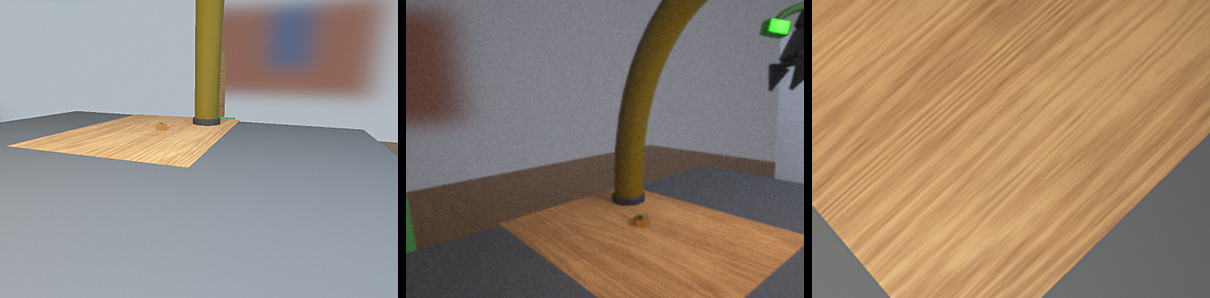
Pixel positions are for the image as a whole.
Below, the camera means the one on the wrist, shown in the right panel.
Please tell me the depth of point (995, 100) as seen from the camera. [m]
Estimated at 0.390 m.
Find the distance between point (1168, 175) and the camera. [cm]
Approximately 39.0 cm.
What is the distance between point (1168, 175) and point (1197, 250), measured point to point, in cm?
Just about 5.5 cm.
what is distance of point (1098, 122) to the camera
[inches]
15.5 in from the camera.
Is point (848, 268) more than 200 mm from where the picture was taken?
yes
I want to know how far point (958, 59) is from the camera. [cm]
Its depth is about 39.4 cm.
